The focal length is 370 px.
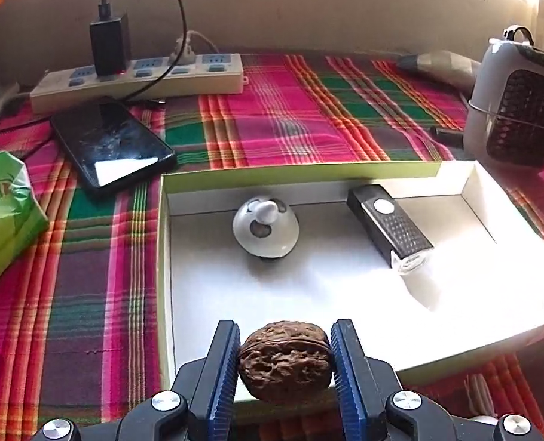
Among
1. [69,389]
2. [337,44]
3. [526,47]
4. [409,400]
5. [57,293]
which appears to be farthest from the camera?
[337,44]

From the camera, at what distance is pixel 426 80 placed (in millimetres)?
494

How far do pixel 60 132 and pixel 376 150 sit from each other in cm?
30.0

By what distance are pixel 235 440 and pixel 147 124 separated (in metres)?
0.291

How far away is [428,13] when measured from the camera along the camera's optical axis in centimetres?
50.8

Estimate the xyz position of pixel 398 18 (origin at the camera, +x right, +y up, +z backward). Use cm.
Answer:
(20.3, 33.4, -51.2)

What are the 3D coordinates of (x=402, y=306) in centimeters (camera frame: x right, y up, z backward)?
(7.6, -5.0, -20.3)

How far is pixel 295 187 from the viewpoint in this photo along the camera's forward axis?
0.247 m

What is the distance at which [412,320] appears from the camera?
0.643ft

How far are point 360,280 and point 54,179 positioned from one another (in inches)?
9.94

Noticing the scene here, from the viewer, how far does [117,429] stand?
0.229 feet

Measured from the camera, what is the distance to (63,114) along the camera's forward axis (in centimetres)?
33.0

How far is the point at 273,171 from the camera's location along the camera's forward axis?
0.235 m

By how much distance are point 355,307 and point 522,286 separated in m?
0.132

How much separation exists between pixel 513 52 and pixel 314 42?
338 millimetres

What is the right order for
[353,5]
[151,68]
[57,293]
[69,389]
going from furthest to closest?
[353,5] → [151,68] → [57,293] → [69,389]

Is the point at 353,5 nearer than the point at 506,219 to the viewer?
No

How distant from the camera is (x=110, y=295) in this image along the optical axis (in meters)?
0.197

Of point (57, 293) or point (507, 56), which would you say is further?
point (507, 56)

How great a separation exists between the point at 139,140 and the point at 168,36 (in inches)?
10.69

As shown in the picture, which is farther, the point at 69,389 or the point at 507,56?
the point at 507,56

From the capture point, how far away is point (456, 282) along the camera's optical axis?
0.217 meters

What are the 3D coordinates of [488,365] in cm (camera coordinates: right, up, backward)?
(12.5, -8.3, -17.5)
